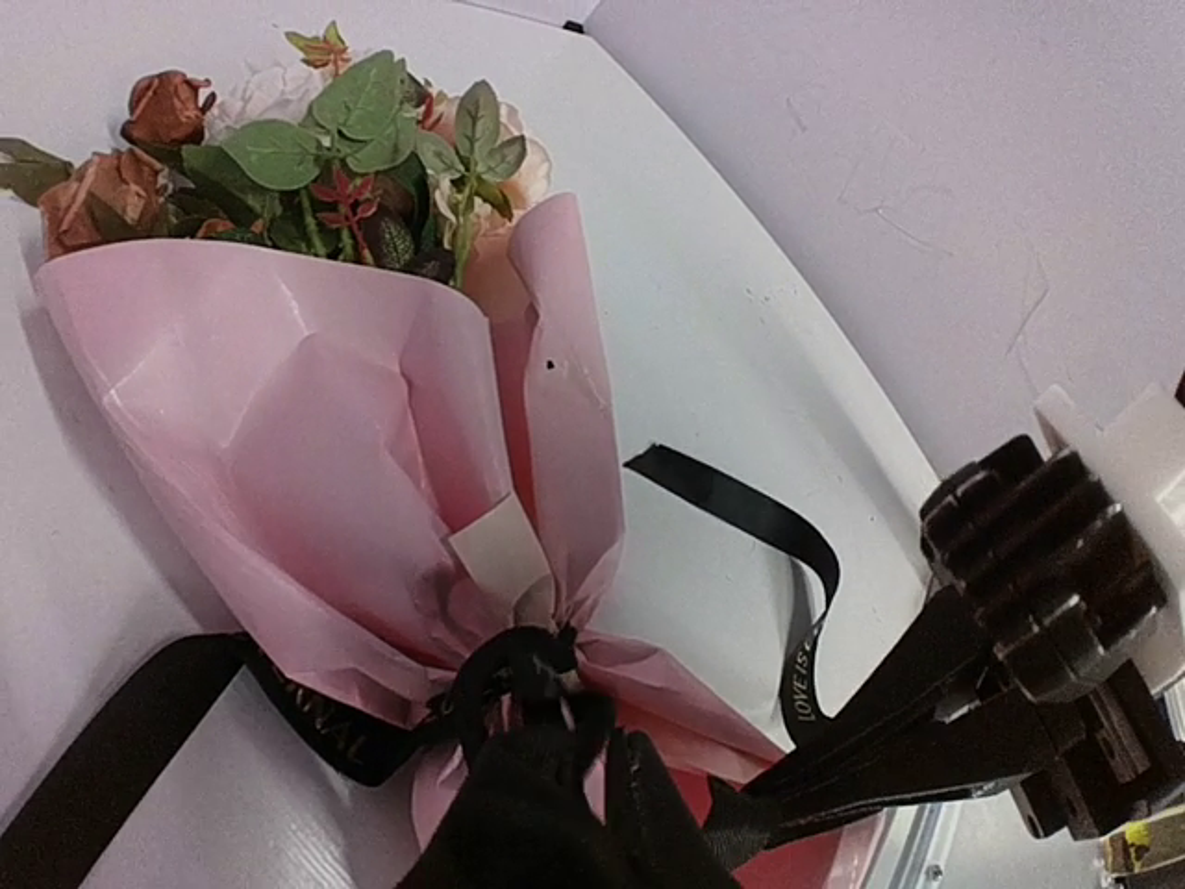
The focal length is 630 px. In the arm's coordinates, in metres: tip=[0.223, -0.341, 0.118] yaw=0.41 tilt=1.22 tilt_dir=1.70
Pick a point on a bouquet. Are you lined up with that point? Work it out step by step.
Bouquet: pixel (334, 463)
Spot straight below the gripper: (356, 791)
Gap right in the picture ≈ -0.039 m
Gap up in the picture ≈ 0.076 m
Picture right, in the arm's axes = (cos(yaw), sin(yaw)) = (cos(0.41), sin(0.41)) = (0.917, 0.399)
Picture up, in the arm's axes = (-sin(yaw), cos(yaw)) = (-0.399, 0.917)
Move = gap right * picture right + gap up * picture up = -0.039 * (0.917, 0.399) + 0.076 * (-0.399, 0.917) = (-0.066, 0.054) m
New position = tip + move = (0.223, -0.341) + (-0.066, 0.054) = (0.157, -0.287) m
Distance to move = sqrt((-0.066)^2 + 0.054^2) = 0.085 m
Lined up (within 0.02 m)? 0.085 >= 0.02, so no
